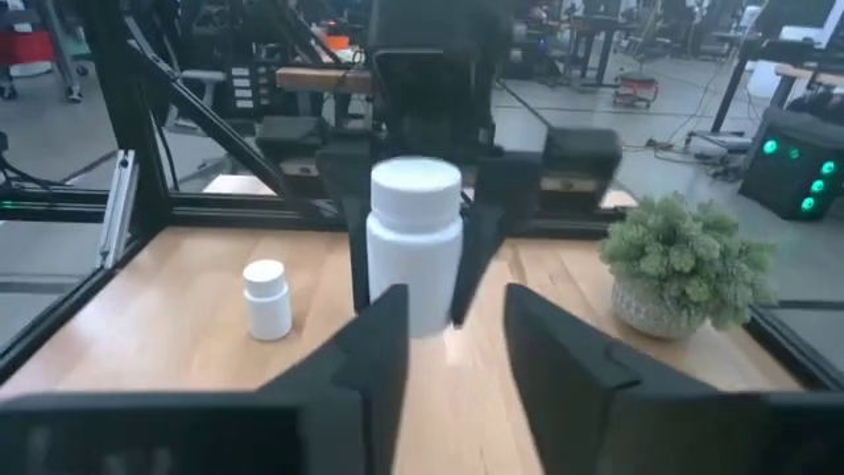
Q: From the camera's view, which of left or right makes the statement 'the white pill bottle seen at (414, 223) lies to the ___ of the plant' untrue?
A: right
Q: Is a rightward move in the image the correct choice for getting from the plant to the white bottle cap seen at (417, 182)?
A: no
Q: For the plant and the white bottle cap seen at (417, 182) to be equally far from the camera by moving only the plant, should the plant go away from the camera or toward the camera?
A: toward the camera
